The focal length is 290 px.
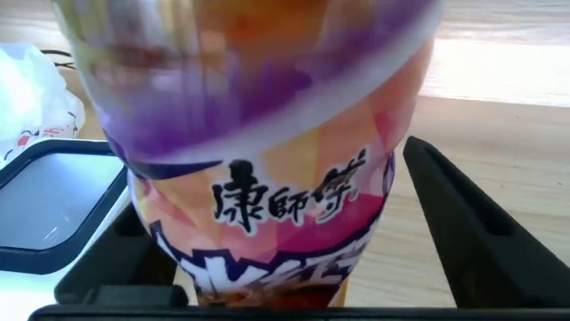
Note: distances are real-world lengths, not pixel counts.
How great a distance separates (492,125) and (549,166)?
75mm

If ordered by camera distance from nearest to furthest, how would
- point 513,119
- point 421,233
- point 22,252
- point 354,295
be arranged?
point 22,252, point 354,295, point 421,233, point 513,119

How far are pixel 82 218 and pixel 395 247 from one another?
0.195 metres

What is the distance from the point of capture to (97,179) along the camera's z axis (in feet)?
0.576

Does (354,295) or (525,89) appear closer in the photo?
(354,295)

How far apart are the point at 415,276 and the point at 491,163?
16.1 cm

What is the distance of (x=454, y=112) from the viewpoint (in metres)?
0.359

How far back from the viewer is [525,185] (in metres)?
0.254

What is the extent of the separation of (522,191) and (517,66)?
188 mm

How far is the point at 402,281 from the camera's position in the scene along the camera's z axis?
0.611 ft

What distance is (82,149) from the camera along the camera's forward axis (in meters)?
0.196

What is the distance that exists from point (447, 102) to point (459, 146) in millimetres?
103

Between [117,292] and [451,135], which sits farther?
[451,135]

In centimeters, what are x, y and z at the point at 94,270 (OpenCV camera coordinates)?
(-4.4, 2.6, 6.8)

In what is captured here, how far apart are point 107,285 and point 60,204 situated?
13.1 centimetres

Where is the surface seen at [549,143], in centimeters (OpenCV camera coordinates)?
(27.3, -1.8, 30.1)

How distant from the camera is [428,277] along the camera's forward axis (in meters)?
0.188

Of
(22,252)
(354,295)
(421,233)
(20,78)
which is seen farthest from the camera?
(20,78)

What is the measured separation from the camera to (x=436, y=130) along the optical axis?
0.330 m

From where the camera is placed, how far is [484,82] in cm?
37.0

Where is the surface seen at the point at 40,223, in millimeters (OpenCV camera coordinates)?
(-127, 33, 152)

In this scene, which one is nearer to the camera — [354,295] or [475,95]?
[354,295]

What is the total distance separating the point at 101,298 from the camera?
0.197 feet
